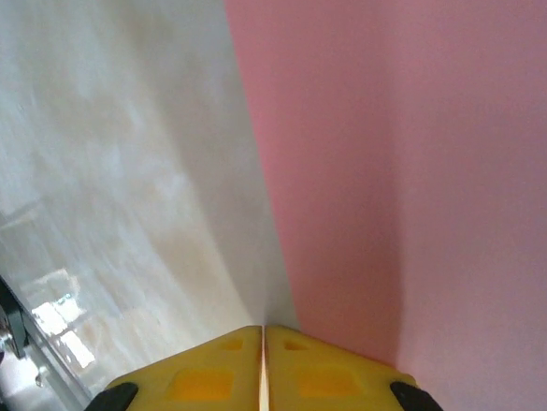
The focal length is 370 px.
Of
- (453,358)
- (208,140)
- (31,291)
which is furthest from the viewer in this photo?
(31,291)

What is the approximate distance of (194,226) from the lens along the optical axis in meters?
0.098

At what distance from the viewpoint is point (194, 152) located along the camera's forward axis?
0.287ft

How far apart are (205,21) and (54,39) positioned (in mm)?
70

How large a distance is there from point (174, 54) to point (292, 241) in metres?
0.049

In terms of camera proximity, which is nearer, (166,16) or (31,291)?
(166,16)

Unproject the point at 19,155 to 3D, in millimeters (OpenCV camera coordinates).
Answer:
(-120, -23, 169)

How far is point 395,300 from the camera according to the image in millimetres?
66

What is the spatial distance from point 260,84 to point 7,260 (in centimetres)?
27.5

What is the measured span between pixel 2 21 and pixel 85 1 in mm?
64

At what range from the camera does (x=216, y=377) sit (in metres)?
0.069

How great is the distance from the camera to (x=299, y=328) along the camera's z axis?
0.278 ft

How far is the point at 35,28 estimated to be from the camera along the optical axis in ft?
0.389

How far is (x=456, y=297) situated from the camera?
2.31 inches

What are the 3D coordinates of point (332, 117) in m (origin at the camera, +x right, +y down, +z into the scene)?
(0.010, -0.015, 0.062)

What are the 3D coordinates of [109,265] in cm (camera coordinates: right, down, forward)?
(-6.5, 2.4, 14.3)

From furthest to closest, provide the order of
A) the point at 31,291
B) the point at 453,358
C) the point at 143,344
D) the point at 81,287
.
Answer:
the point at 31,291 > the point at 81,287 > the point at 143,344 > the point at 453,358

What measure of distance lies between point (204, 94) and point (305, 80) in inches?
1.04

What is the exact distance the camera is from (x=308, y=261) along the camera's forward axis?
7.6 centimetres

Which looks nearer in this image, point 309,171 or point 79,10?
point 309,171

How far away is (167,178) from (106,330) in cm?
11.1

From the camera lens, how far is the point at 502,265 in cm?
5.3

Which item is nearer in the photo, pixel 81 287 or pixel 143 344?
pixel 143 344
